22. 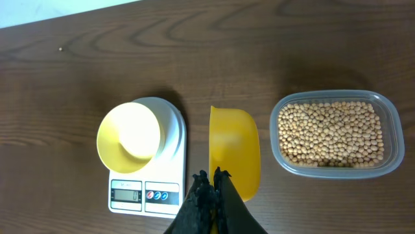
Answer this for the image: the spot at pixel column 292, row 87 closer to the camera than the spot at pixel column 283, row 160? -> No.
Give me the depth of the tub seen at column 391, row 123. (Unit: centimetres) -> Its depth is about 27.8 centimetres.
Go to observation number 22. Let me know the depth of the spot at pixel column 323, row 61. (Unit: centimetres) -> It's 38.2 centimetres away.
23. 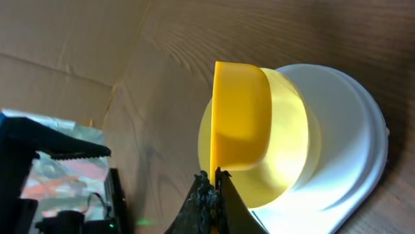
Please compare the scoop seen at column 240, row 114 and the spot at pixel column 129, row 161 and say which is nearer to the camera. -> That's the scoop seen at column 240, row 114.
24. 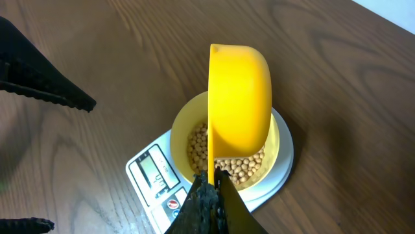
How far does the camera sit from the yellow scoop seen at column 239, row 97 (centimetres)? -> Approximately 10.0 centimetres.
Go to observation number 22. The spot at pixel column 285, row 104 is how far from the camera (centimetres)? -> About 31.6 centimetres from the camera.
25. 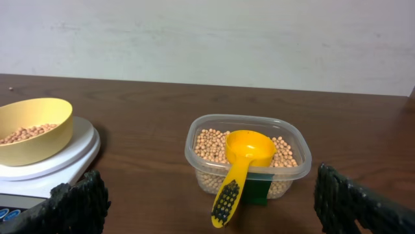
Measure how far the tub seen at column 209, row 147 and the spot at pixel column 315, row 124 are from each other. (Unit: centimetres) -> They're about 28.8 centimetres apart.
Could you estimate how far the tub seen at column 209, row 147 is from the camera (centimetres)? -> Its depth is about 30.1 centimetres.
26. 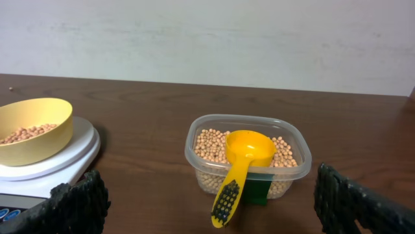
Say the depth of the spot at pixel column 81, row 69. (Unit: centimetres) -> Somewhere near 61.6 centimetres.
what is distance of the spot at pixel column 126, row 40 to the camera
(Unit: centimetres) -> 56.4 centimetres from the camera.
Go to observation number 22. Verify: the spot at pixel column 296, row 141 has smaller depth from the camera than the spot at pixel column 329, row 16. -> Yes.
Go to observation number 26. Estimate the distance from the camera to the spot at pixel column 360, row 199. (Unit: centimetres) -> Around 6.6 centimetres.
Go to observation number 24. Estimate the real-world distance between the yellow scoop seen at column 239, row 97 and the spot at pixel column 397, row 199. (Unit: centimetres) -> 28.1 centimetres or so.
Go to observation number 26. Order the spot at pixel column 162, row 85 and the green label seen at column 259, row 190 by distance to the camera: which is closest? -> Should be the green label seen at column 259, row 190.
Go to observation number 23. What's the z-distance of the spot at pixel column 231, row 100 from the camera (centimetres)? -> Maybe 11.0 centimetres.
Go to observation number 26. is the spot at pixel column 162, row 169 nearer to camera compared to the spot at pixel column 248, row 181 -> No.
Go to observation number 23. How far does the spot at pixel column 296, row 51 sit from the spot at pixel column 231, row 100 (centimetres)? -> Close to 18.7 centimetres.
